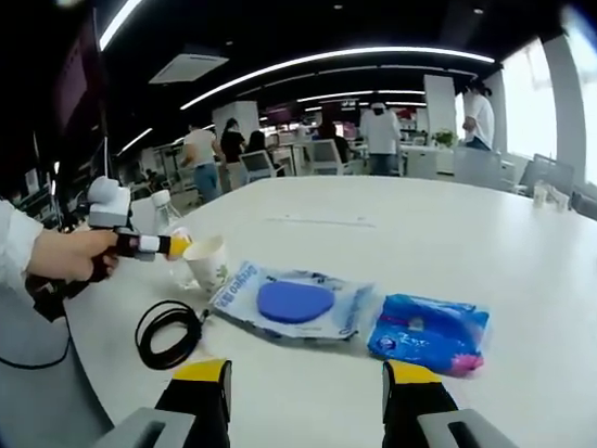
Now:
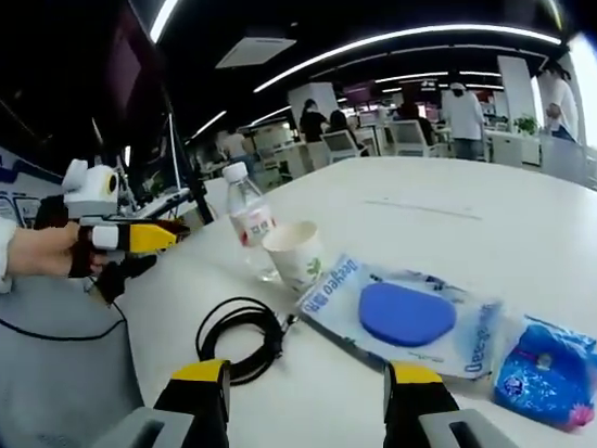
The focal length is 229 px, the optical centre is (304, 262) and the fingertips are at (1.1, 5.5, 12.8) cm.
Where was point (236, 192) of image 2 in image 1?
[161, 215]
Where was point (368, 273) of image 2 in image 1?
[265, 275]
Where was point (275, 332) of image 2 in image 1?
[195, 325]
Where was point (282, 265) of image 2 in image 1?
[198, 271]
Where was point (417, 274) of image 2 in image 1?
[304, 273]
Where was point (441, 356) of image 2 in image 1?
[320, 326]
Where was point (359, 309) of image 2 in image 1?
[258, 301]
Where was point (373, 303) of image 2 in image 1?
[269, 296]
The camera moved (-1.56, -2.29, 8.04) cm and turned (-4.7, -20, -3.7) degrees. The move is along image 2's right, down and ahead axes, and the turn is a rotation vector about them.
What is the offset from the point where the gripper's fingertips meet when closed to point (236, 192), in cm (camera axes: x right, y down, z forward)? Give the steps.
In image 1: (161, 215)
Lens distortion: too large to triangulate
Depth ~ 28.4 cm
Right of the camera ~ -9.0 cm
Down from the camera ~ -9.3 cm
From the fingertips = (right, down, depth) - fingertips = (-9.0, -9.3, 28.4) - (1.1, 5.5, 12.8) = (-10.1, -14.8, 15.6) cm
Would closing now pinch that exact spot? no
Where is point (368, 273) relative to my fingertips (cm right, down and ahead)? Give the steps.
In image 1: (265, 275)
Lens distortion: too large to triangulate
Depth ~ 28.0 cm
Right of the camera ~ 8.1 cm
Down from the camera ~ 1.4 cm
From the fingertips = (right, down, depth) - fingertips = (8.1, 1.4, 28.0) - (1.1, 5.5, 12.8) = (7.0, -4.1, 15.2) cm
Would closing now pinch that exact spot? no
